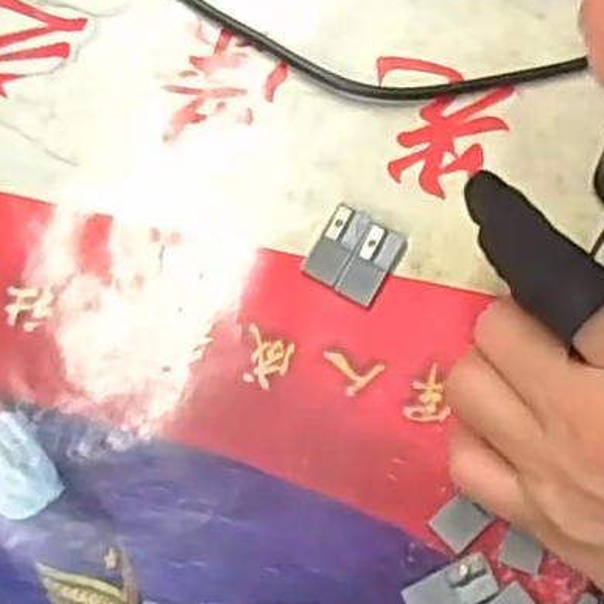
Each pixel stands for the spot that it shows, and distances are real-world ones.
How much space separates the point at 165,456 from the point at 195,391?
2.3cm

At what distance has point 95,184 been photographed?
33.3 cm

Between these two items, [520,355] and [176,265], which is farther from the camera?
[176,265]

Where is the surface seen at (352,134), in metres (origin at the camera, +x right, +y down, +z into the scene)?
(0.018, -0.060, 0.337)

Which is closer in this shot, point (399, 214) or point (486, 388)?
point (486, 388)

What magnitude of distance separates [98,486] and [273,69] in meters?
0.157

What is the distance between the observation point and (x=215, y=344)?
0.319 metres

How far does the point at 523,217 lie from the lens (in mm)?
272

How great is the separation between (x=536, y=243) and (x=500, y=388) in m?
0.043

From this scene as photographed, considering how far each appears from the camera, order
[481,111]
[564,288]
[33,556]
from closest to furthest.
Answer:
[564,288] < [33,556] < [481,111]

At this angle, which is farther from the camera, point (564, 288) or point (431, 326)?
point (431, 326)

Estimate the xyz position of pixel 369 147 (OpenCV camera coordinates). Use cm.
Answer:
(2.4, -5.5, 33.6)

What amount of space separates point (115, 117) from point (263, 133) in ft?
0.174

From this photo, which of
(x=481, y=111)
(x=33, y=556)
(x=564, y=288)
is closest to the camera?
(x=564, y=288)

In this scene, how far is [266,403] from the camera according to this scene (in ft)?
1.032

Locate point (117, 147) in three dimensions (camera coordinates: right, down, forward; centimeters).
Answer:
(-6.5, -5.5, 33.7)

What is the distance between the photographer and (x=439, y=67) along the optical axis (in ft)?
1.119

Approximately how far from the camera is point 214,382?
31.6 centimetres

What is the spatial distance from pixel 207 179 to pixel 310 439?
0.320 ft

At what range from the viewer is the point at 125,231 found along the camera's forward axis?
12.98 inches

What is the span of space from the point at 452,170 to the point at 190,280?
3.92 inches

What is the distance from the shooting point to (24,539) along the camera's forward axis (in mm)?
306

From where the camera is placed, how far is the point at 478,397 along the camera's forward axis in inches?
10.83
